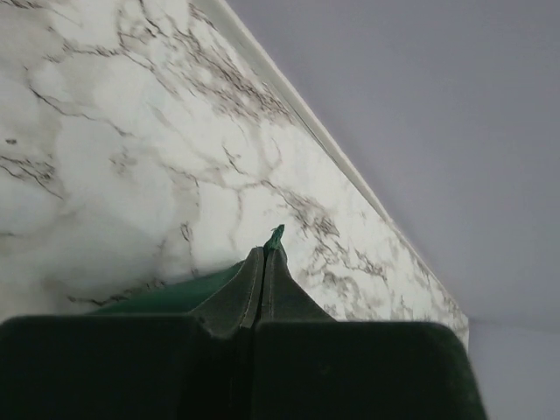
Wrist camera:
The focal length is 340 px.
> For my depth test, please say which of the spot at (21, 84) and the spot at (366, 55) is the farther object.
The more distant is the spot at (366, 55).
> Find how much deeper the spot at (289, 261) is than the spot at (19, 111) in this image. No need to be exact.
The spot at (289, 261) is farther by 0.15 metres.
> Given the spot at (493, 114) and the spot at (348, 275), return the one farther from the camera.
The more distant is the spot at (348, 275).
> From this vantage point, how far off is the spot at (37, 25)? No need to be exact.
It's 0.17 metres away.
> how far is it the spot at (348, 275) to the spot at (19, 111)
No need to be exact.
Just about 0.34 metres.
